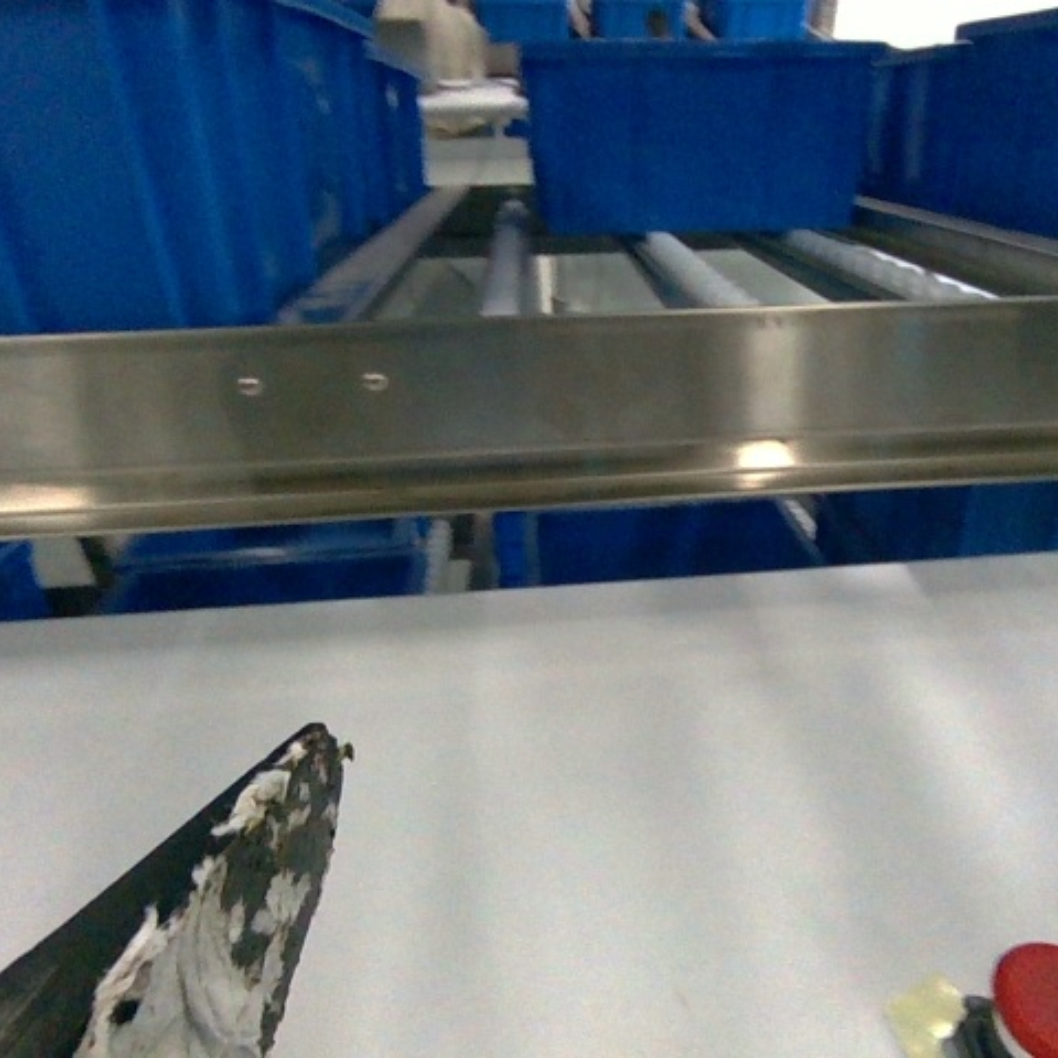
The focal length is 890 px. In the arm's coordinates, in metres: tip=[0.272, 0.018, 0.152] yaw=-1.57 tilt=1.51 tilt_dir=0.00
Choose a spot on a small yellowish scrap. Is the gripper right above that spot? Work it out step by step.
Small yellowish scrap: at (929, 1010)
Spot straight below the gripper: below the image
Offset right in the image ≈ 0.100 m
Offset up in the image ≈ 0.103 m
Image right, in the arm's axes = (cos(yaw), sin(yaw)) = (cos(-1.57), sin(-1.57)) = (0.001, -1.000)
Image up, in the arm's axes = (-sin(yaw), cos(yaw)) = (1.000, 0.001)
Move = offset right × image right + offset up × image up = 0.100 × (0.001, -1.000) + 0.103 × (1.000, 0.001) = (0.103, -0.100) m
Goal = tip + move = (0.272, 0.018) + (0.103, -0.100) = (0.375, -0.082) m
Distance to move = √(0.103² + (-0.100)²) = 0.144 m
Lined up (within 0.02 m)? 0.144 ≥ 0.02, so no
